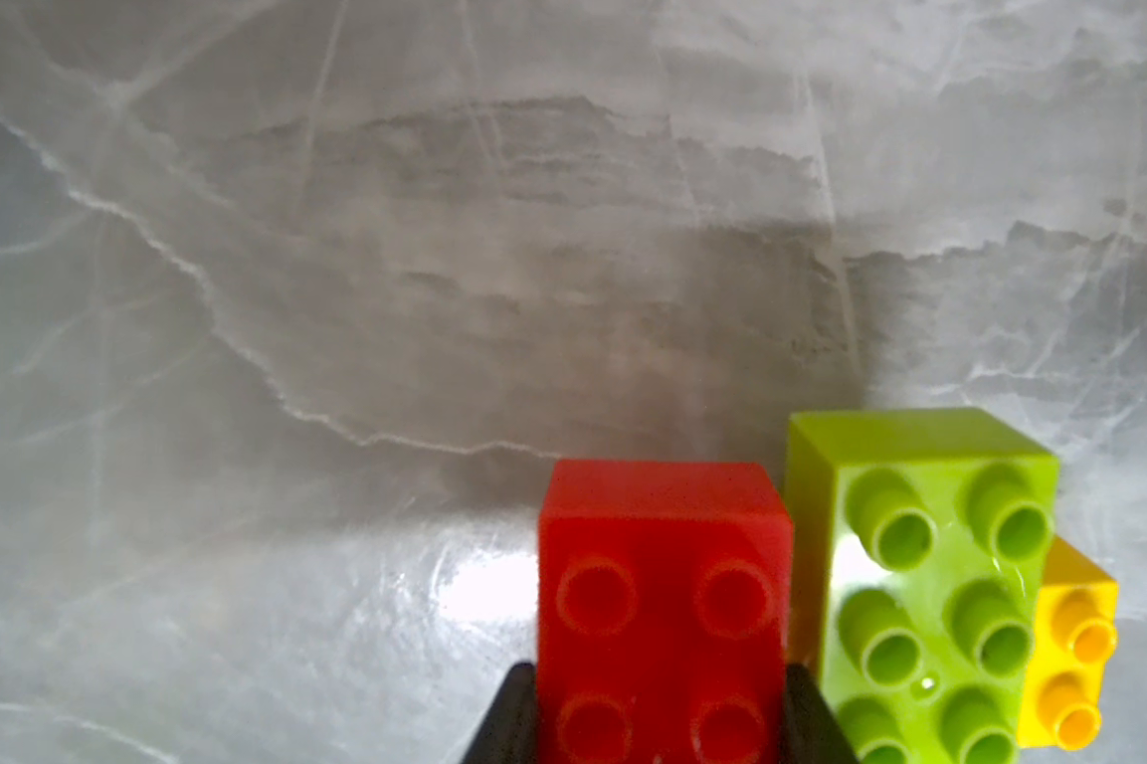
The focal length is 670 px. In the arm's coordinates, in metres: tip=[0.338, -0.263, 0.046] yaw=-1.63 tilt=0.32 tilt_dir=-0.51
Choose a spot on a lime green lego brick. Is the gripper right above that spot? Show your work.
Lime green lego brick: pixel (919, 493)
Going straight down, the gripper lands at: (654, 706)
Gap right in the image ≈ 0.038 m
Gap up in the image ≈ 0.027 m
Image right, in the arm's axes = (cos(yaw), sin(yaw)) = (cos(-1.63), sin(-1.63)) = (-0.059, -0.998)
Image up, in the arm's axes = (-sin(yaw), cos(yaw)) = (0.998, -0.059)
Move = gap right × image right + gap up × image up = 0.038 × (-0.059, -0.998) + 0.027 × (0.998, -0.059) = (0.025, -0.040) m
Goal = tip + move = (0.338, -0.263) + (0.025, -0.040) = (0.363, -0.303) m
Length of the move = √(0.025² + (-0.040)²) = 0.047 m
Lined up (within 0.02 m)? 0.047 ≥ 0.02, so no
